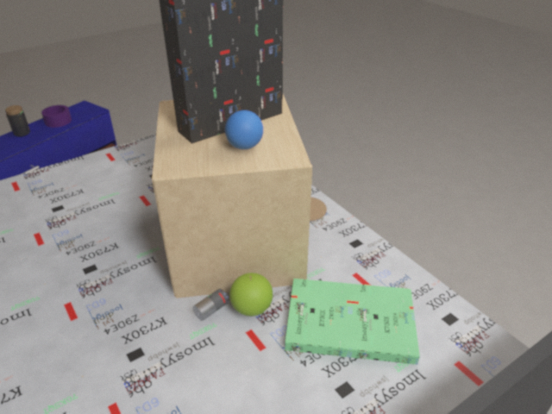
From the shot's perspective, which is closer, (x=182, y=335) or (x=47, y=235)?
(x=182, y=335)

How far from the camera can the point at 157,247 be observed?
1046 mm

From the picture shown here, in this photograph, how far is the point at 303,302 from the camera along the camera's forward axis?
893 millimetres

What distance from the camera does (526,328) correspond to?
191.9 cm

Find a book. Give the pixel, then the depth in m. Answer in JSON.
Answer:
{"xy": [353, 321], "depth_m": 0.857}

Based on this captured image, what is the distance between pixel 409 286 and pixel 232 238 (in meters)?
0.367

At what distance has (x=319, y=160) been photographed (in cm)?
292.4

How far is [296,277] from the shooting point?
0.945 meters

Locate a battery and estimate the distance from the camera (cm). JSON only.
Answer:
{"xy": [210, 304], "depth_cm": 87.8}

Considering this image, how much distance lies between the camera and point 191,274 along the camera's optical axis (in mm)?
898

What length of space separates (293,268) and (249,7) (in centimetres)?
47.5

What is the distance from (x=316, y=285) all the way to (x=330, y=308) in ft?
0.203

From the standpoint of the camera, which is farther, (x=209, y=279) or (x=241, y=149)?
(x=209, y=279)

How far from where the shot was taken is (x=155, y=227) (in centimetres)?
110.3

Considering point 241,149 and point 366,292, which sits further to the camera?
point 366,292

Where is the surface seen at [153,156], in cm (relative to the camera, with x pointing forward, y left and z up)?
(135.3, 34.7, 14.2)

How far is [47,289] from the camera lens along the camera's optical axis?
3.113ft

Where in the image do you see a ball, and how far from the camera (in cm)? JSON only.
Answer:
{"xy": [244, 129], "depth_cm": 79.5}

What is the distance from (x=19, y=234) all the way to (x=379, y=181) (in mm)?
2040

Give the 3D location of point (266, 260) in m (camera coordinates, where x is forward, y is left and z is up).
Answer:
(0.904, 0.019, -0.100)
